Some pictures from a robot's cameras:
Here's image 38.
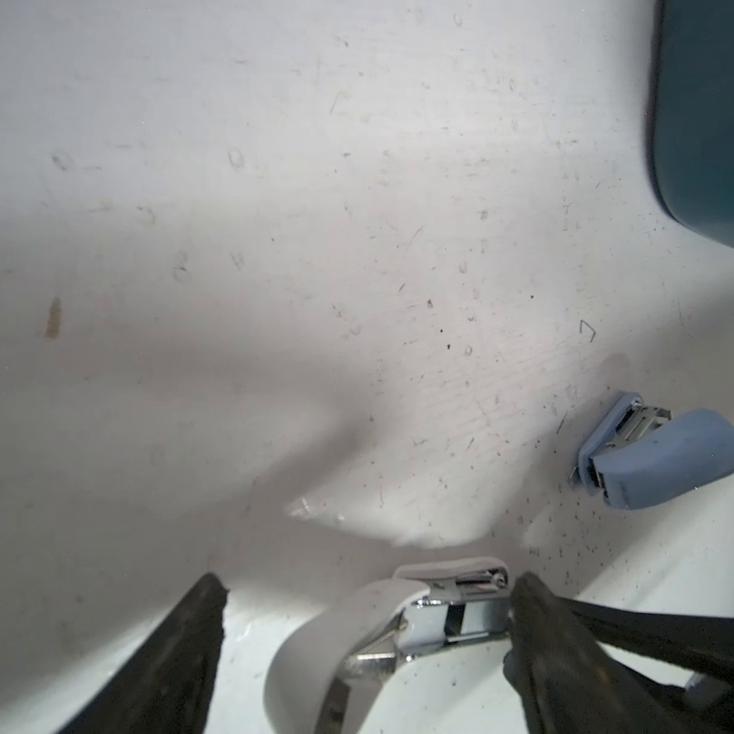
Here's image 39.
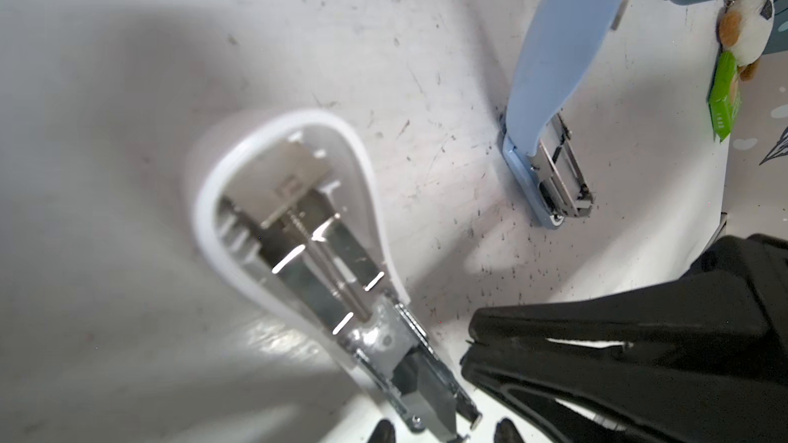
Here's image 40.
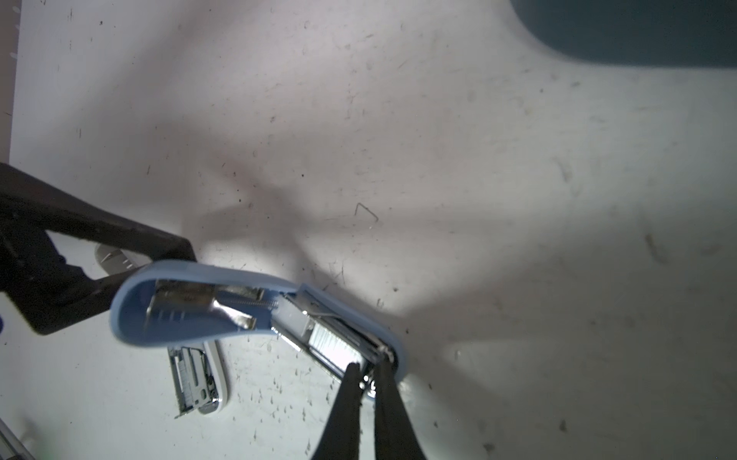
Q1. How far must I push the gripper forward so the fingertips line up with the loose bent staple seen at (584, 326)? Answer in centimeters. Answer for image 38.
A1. Along where the gripper points, the separation between its tips and the loose bent staple seen at (584, 326) is 11.3 cm.

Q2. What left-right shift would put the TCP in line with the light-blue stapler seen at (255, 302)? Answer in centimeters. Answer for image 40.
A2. The TCP must translate sideways to align with the light-blue stapler seen at (255, 302), by 4.6 cm left.

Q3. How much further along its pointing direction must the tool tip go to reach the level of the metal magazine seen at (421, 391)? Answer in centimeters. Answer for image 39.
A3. Ignoring sideways offset, the metal magazine seen at (421, 391) is ahead of the fingertips along the gripper's pointing direction by 0.8 cm.

